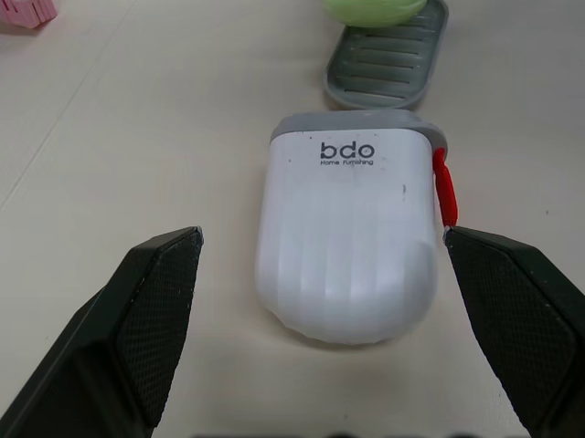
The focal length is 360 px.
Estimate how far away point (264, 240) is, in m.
0.12
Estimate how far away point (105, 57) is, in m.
0.25
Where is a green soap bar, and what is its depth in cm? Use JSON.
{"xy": [354, 13], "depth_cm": 18.3}
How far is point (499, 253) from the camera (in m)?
0.07
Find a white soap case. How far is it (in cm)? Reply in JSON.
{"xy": [345, 269], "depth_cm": 11.1}
